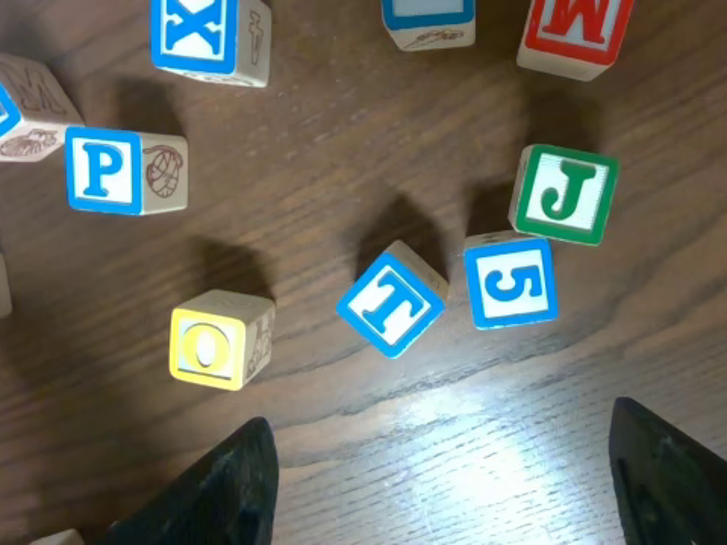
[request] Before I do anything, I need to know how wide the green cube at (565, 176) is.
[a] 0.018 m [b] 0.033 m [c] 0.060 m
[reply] b
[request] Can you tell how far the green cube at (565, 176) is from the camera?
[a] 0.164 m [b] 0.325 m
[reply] a
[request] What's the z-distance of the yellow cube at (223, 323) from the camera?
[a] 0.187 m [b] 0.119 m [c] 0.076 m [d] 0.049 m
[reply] a
